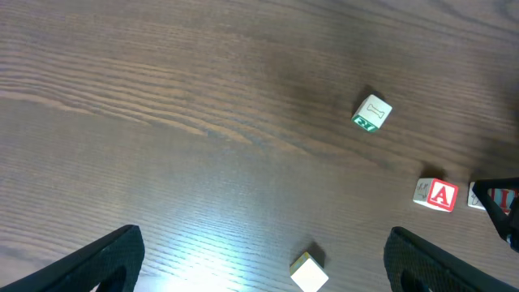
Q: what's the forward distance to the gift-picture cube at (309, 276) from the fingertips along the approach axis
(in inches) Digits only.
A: 4.9
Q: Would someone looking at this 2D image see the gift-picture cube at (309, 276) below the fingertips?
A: yes
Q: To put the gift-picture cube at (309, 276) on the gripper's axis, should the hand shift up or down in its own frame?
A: down
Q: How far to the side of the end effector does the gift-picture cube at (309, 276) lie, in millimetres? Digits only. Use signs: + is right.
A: +52
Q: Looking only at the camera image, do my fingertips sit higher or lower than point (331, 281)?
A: higher
